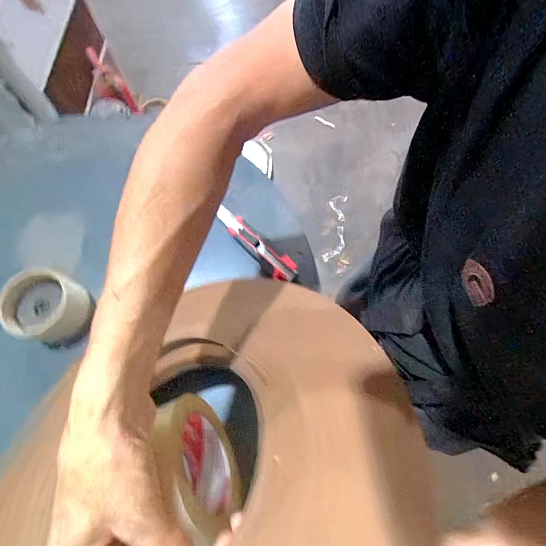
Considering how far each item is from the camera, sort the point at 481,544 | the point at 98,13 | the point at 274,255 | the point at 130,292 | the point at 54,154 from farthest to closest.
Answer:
the point at 98,13
the point at 54,154
the point at 274,255
the point at 481,544
the point at 130,292

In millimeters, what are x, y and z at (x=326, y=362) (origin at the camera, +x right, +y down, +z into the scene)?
(49, 81, 287)

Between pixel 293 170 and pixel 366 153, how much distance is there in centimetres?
41.1

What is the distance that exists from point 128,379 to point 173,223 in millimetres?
100

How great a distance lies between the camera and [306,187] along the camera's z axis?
1.711 meters

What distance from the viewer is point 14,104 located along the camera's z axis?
92.9cm

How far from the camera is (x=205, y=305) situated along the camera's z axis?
0.381 m

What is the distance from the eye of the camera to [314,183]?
1705 millimetres

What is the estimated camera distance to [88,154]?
1.799 feet

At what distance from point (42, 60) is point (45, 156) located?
93.5cm

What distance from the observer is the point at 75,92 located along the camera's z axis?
1327 mm

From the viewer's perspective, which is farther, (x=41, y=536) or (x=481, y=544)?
(x=41, y=536)

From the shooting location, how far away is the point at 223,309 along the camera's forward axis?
365 millimetres

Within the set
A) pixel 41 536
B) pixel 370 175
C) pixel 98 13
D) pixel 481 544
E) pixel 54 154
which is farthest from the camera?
pixel 370 175

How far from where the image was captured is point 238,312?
35.7 centimetres

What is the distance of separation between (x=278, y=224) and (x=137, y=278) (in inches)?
66.67

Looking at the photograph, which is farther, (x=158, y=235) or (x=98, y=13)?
(x=98, y=13)

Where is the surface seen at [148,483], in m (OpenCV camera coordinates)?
(-0.075, 0.127, 0.191)

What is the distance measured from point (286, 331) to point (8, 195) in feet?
1.699

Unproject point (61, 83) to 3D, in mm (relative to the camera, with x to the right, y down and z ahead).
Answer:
(-841, -756, 1257)

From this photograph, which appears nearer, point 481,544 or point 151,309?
point 151,309

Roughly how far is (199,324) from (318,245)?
123.2 cm

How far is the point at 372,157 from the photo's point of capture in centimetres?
168.6
